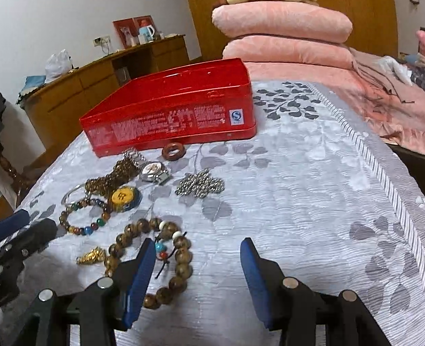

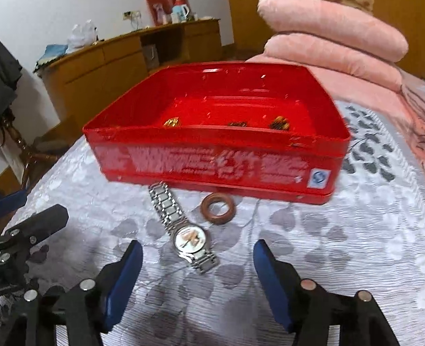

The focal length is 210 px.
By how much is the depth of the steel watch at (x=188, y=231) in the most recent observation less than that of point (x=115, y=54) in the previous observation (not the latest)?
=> 141.0 cm
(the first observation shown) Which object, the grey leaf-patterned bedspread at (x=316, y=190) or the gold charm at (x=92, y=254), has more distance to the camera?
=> the grey leaf-patterned bedspread
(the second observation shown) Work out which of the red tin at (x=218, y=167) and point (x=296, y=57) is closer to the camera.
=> the red tin at (x=218, y=167)
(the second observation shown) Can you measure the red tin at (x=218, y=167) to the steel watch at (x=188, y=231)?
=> 5.6 cm
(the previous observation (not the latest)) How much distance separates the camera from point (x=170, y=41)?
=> 223.4 cm
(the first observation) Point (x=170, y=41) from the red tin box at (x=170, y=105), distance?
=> 259.2 cm
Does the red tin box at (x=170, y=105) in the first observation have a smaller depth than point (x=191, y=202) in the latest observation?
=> no
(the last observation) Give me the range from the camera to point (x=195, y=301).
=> 11.8 cm
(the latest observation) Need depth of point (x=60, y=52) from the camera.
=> 109.7 cm
